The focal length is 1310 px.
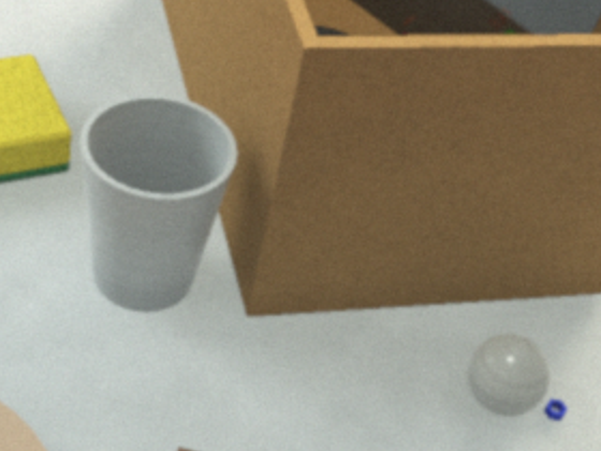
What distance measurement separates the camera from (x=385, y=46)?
0.554 metres

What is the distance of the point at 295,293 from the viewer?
0.655 m

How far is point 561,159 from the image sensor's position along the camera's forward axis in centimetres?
63.0

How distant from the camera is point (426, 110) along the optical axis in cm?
58.5

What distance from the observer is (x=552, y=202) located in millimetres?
651

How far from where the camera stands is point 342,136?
23.02 inches

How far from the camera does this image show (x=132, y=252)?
61.4 cm

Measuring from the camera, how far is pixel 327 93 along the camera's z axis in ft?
1.851

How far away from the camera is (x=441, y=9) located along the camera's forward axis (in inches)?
24.27
